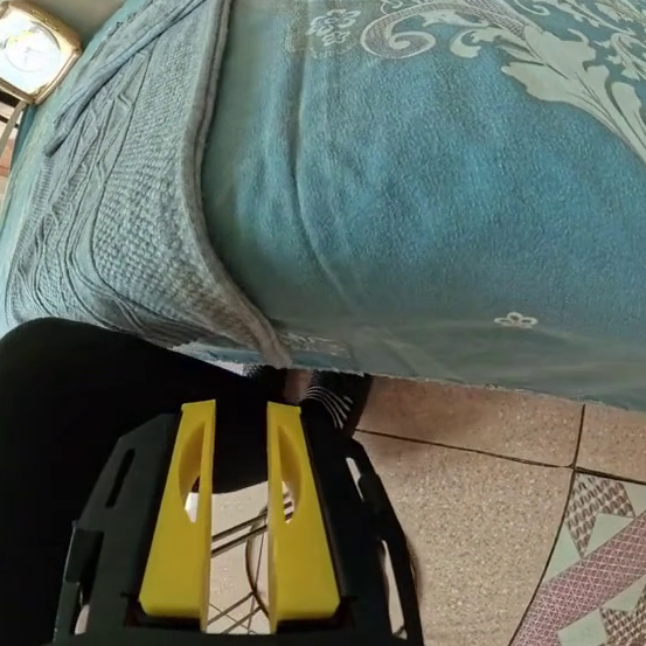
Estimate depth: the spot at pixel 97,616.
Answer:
Around 3.3 cm.
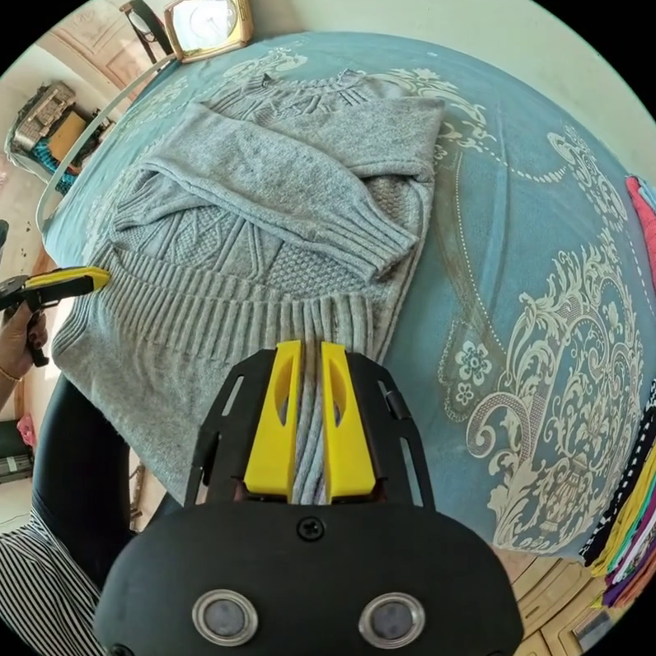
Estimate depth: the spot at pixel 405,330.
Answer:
Around 19.7 cm.
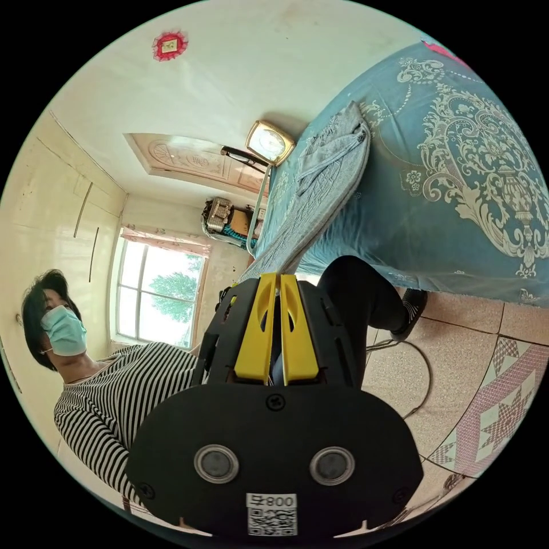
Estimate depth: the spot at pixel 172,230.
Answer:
Around 278.5 cm.
